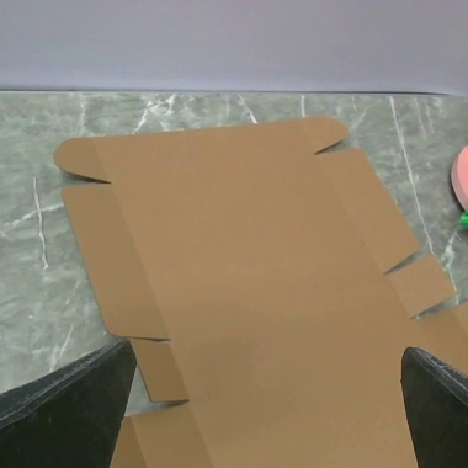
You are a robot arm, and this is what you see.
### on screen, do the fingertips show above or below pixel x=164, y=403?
above

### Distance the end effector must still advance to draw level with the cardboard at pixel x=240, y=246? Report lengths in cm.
approximately 28.7 cm

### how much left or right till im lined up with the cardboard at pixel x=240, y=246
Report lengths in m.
left by 0.044 m

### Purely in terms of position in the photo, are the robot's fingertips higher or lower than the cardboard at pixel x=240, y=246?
lower

